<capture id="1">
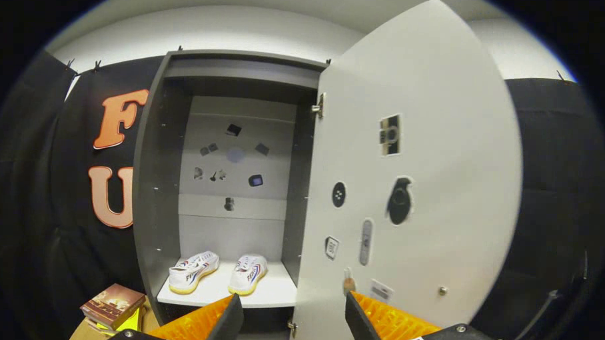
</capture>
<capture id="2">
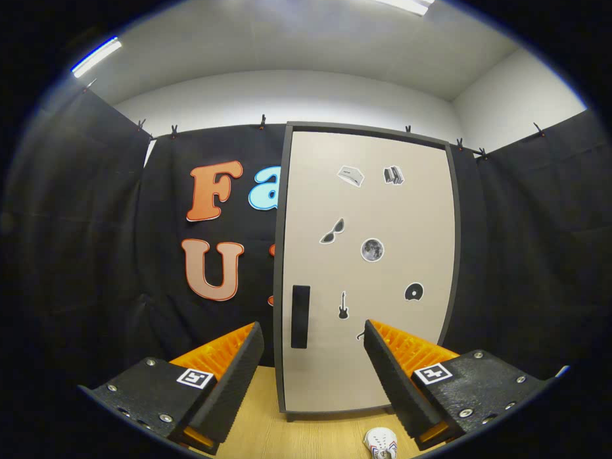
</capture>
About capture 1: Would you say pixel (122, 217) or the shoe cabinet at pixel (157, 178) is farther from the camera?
Pixel (122, 217).
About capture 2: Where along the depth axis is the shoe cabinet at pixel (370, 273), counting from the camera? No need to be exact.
35 cm.
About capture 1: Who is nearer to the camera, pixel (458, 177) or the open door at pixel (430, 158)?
Pixel (458, 177).
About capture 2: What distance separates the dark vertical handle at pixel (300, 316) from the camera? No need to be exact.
31 cm.
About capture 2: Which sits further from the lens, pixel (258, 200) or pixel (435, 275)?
Pixel (258, 200).
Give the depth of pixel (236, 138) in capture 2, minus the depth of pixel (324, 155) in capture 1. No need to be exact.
57 cm.
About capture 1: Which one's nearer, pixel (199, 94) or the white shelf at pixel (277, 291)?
The white shelf at pixel (277, 291).
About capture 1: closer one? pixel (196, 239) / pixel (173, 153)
Pixel (173, 153).
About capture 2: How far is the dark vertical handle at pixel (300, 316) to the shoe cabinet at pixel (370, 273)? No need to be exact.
14 cm.
